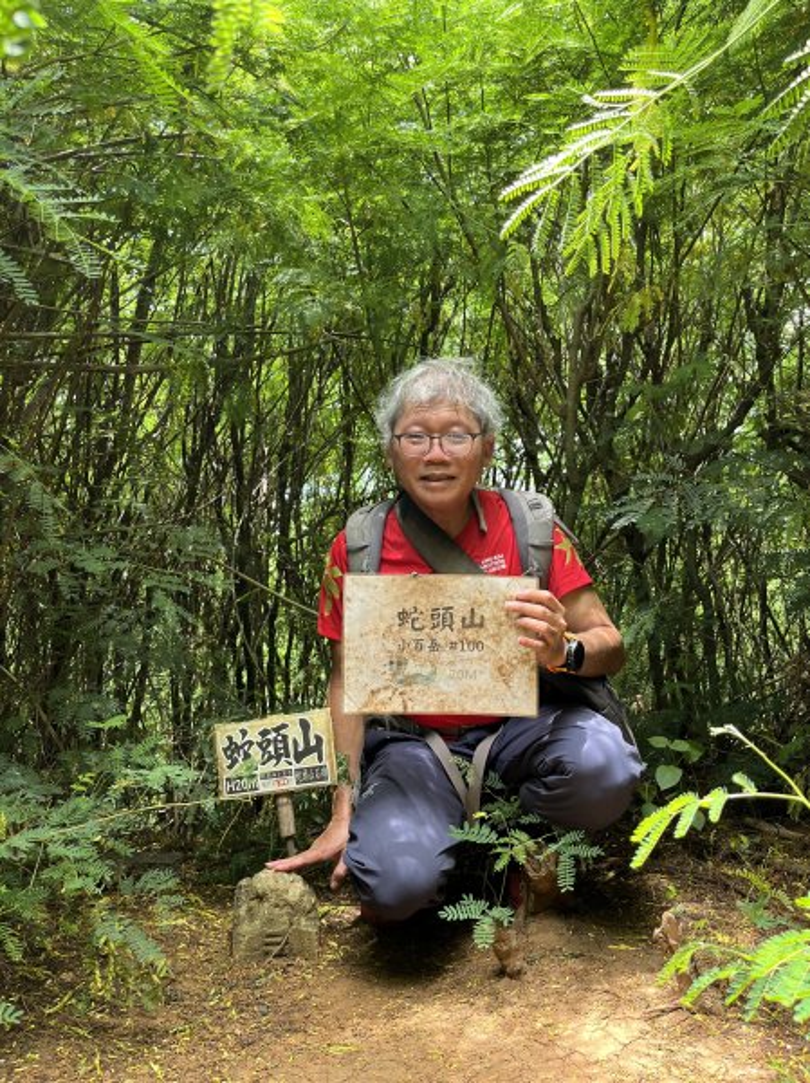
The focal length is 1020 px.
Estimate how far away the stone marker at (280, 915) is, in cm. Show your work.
Opposite edges: (268, 869), (268, 959)
Actual size across the line of sight ≈ 21.4 cm
Size in the image = 959 - 869 = 90 px
Distance from the camera = focal length · actual size / size in the image = 1020 · 21.4 / 90 = 242.5 cm
